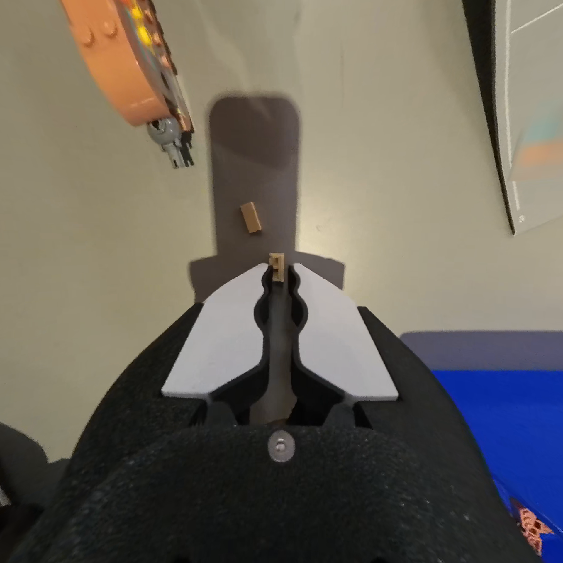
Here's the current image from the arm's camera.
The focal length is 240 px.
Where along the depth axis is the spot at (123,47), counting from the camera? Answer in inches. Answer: 3.0 in, roughly.
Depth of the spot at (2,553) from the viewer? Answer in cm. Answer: 17.1 cm or so.
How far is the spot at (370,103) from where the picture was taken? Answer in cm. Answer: About 12.2 cm from the camera.
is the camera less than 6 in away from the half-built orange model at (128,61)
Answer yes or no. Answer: Yes.
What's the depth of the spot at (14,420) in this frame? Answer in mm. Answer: Close to 180 mm.
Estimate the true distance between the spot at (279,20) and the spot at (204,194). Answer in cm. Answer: Around 8.9 cm.
